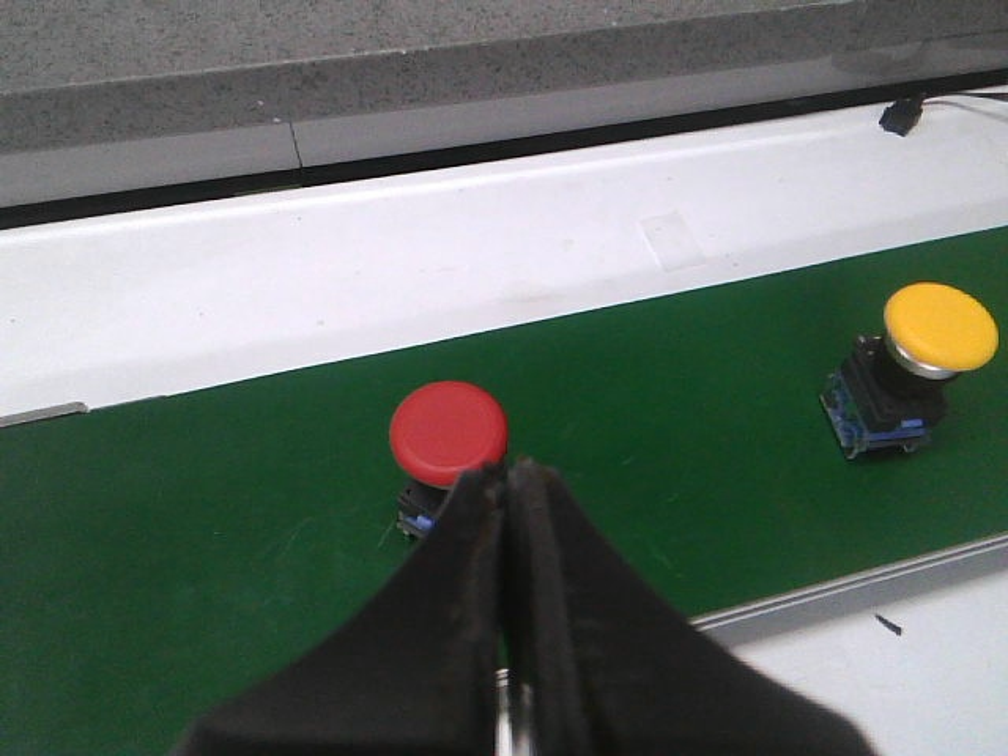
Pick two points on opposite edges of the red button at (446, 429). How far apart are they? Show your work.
Real size ≈ 3.8 cm
Edge pixels: (396, 456), (498, 403)
Apparent size = √((498 - 396)² + (456 - 403)²) = 115 px
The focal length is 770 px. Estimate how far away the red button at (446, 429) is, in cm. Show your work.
Depth = focal length · real size / apparent size = 770 · 3.8 / 115 = 25.4 cm
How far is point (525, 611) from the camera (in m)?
0.090
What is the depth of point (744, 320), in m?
0.365
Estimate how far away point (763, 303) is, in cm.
37.2
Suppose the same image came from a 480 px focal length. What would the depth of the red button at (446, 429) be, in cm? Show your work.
Depth = focal length · real size / apparent size = 480 · 3.8 / 115 = 15.9 cm
